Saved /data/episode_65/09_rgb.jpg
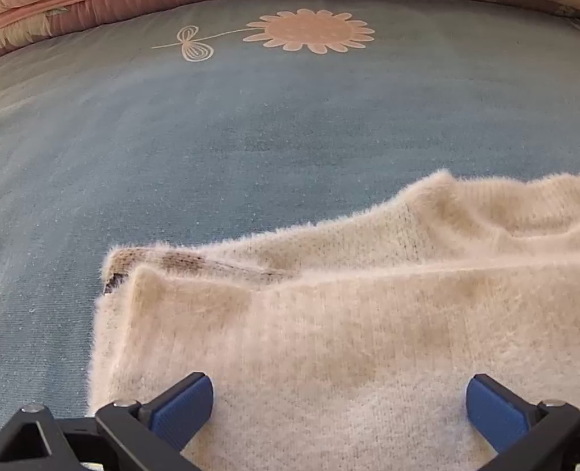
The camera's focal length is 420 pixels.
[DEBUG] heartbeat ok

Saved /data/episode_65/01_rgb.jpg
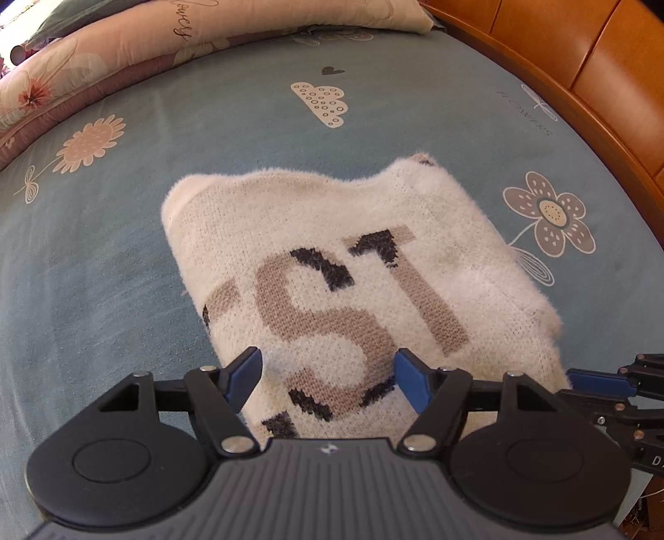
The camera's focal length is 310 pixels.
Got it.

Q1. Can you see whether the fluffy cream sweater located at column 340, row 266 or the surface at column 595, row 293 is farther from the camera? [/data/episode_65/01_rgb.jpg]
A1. The surface at column 595, row 293.

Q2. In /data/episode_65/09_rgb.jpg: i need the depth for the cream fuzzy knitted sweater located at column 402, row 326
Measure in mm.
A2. ~163 mm.

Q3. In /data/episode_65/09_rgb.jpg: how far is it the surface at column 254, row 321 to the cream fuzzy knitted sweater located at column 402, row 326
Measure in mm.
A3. ~62 mm.

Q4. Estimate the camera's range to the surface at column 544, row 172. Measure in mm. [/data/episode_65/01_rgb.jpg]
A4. ~364 mm.

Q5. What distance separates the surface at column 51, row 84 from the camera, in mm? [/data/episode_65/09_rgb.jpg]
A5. ~426 mm.

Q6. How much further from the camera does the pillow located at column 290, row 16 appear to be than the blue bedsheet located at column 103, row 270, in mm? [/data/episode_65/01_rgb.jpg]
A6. ~185 mm.

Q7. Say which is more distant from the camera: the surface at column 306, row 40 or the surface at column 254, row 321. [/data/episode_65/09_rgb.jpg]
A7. The surface at column 306, row 40.

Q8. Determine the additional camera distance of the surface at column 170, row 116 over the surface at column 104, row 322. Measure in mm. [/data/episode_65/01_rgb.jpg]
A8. ~139 mm.

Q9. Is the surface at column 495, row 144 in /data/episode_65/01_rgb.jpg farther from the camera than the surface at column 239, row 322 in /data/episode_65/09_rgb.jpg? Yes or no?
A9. Yes.

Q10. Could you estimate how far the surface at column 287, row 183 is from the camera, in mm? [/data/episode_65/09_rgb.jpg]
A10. ~269 mm.

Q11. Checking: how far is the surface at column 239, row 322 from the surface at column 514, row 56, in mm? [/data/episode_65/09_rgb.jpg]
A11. ~425 mm.

